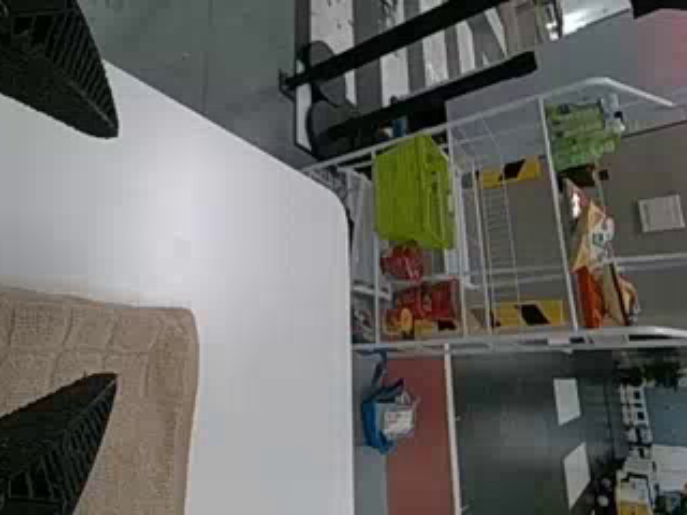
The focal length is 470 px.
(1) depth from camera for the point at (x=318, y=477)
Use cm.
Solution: It's about 42.4 centimeters away.
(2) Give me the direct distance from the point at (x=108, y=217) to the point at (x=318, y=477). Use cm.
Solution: About 29.6 centimeters, straight-line.
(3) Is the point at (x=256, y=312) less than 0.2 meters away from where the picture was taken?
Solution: No.
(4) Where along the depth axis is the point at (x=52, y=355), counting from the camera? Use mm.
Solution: That's 239 millimeters.
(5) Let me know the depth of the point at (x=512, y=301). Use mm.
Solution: The camera is 2025 millimeters from the point at (x=512, y=301).
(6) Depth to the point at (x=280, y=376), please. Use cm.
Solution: 40.1 centimeters.
